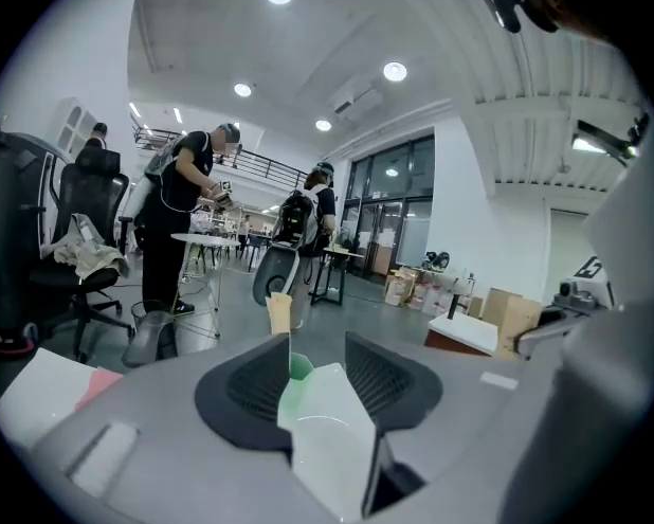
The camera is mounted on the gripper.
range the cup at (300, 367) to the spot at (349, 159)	6.82m
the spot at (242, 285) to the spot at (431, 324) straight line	2.20m
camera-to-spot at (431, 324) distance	0.80m
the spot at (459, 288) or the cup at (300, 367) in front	the cup at (300, 367)
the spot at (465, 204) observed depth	2.51m
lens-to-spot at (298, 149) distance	5.71m
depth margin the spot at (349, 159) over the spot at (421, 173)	1.92m
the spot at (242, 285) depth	2.08m
